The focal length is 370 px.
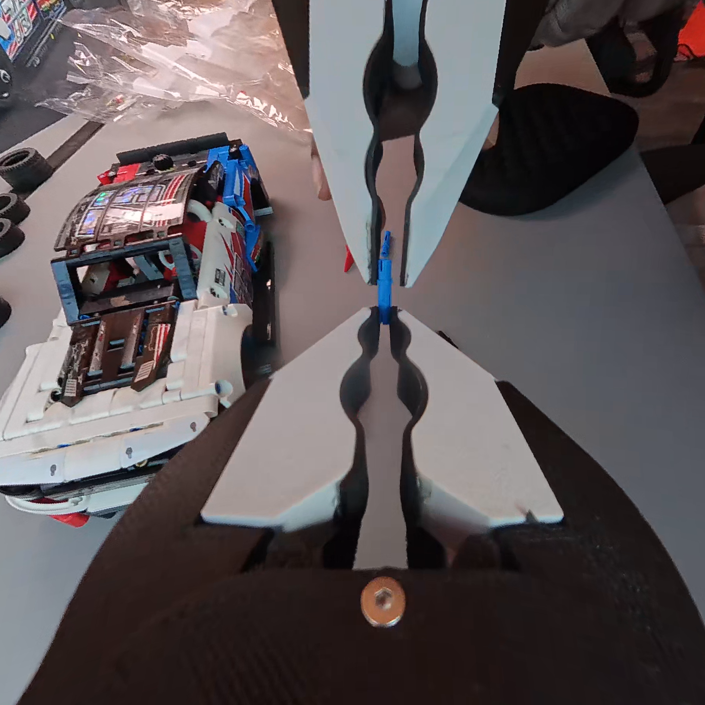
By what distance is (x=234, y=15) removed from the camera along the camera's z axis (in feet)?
1.575

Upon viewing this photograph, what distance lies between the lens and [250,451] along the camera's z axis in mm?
79

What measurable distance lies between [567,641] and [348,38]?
0.524 feet

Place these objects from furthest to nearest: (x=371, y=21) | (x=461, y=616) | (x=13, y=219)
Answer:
(x=13, y=219) → (x=371, y=21) → (x=461, y=616)

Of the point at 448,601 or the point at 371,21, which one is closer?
the point at 448,601

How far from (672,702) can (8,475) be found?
0.736ft

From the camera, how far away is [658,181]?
1.111 ft

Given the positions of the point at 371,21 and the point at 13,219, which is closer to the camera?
the point at 371,21

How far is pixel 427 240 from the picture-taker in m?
0.128

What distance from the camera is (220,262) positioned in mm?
231

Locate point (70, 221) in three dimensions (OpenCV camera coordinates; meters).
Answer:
(-0.162, -0.077, 0.233)

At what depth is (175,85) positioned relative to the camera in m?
0.451

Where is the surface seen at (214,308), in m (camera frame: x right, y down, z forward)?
(-0.071, -0.024, 0.205)

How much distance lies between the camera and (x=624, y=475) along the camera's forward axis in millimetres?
163

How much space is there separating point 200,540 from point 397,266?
22.9 cm

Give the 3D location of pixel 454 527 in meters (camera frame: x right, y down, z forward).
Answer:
(0.019, 0.032, 0.067)

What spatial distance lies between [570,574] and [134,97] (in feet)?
1.992

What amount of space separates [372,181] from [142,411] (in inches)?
5.53

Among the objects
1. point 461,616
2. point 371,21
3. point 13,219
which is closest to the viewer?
point 461,616

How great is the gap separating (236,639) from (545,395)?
18.6 cm

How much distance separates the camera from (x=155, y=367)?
18.8 cm

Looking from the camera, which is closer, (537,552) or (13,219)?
(537,552)

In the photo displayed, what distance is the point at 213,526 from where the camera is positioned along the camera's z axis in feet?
0.218
